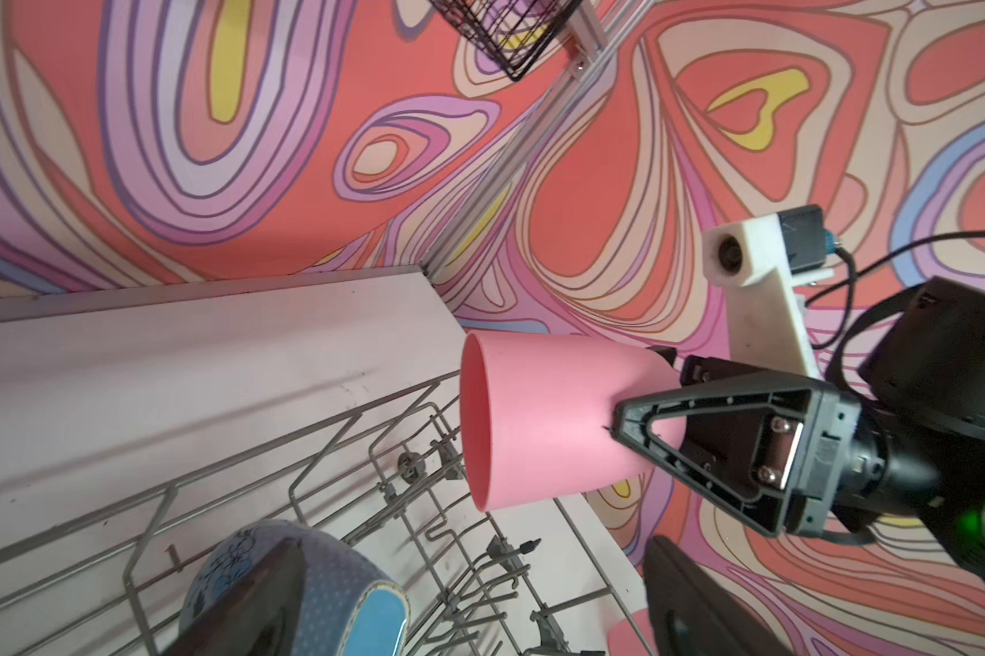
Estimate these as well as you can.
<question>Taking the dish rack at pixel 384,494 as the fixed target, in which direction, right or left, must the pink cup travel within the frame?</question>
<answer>left</answer>
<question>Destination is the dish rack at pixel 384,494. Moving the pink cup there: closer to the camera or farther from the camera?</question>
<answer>farther</answer>
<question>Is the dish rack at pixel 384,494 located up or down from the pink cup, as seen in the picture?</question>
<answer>down</answer>
